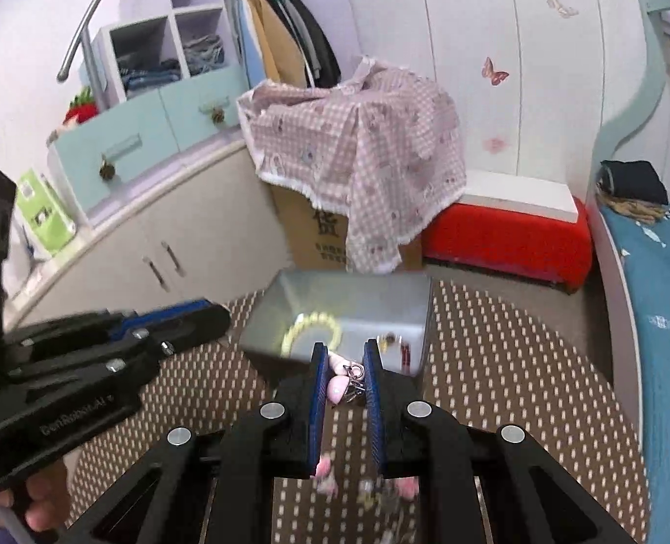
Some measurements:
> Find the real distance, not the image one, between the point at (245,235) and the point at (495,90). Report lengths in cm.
The Euclidean distance from the point at (245,235) to the point at (495,90) measures 123.6 cm.
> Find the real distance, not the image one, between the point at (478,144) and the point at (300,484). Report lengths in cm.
The Euclidean distance from the point at (478,144) to the point at (300,484) measures 148.8 cm.
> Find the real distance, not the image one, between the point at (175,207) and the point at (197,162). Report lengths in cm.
The Euclidean distance from the point at (175,207) to the point at (197,162) measures 19.1 cm.
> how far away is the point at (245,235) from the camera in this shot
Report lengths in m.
The camera is separated from the point at (245,235) by 1.054 m.
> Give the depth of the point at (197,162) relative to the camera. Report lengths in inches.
Looking through the camera, the point at (197,162) is about 34.7 in away.
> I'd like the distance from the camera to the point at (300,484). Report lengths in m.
The point at (300,484) lies at roughly 0.188 m from the camera.
